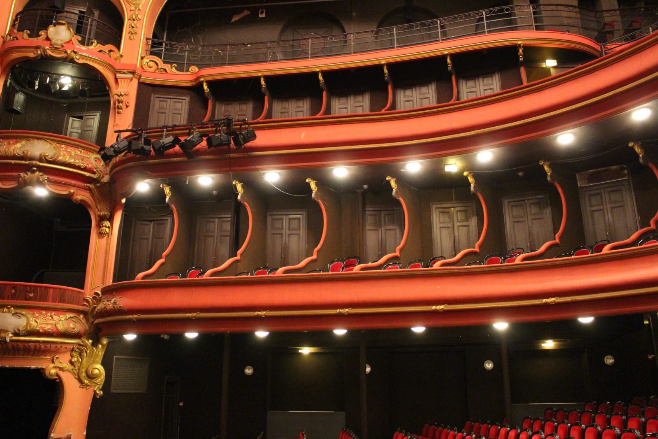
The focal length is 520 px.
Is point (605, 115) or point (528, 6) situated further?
point (528, 6)

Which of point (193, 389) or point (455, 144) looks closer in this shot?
point (455, 144)

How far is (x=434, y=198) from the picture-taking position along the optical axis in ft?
35.7

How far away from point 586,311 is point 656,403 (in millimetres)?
1886

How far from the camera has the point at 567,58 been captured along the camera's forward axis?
11.0 m

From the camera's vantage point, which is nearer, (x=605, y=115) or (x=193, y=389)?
(x=605, y=115)

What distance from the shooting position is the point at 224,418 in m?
10.1

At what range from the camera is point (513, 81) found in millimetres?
11094

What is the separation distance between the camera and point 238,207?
11.3 meters

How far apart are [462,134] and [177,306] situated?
211 inches

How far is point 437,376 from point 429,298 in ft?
12.6

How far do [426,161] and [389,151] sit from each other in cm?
66

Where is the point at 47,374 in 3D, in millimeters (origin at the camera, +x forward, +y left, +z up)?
(9000, 4828, -2652)

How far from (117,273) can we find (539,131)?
8.87m

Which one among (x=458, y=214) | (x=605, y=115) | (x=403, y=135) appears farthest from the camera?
(x=458, y=214)

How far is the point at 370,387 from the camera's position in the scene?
415 inches

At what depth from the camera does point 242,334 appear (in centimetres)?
1092

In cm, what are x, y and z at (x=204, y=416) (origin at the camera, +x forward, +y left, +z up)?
(1097, 260, -413)

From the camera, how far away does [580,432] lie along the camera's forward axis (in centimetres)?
643

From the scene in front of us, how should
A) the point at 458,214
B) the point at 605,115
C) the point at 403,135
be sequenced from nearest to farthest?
the point at 605,115, the point at 403,135, the point at 458,214

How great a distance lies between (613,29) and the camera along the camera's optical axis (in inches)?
429

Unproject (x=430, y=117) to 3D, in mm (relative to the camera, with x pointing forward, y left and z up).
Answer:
(8938, -1727, 1730)

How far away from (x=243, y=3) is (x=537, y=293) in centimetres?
1051
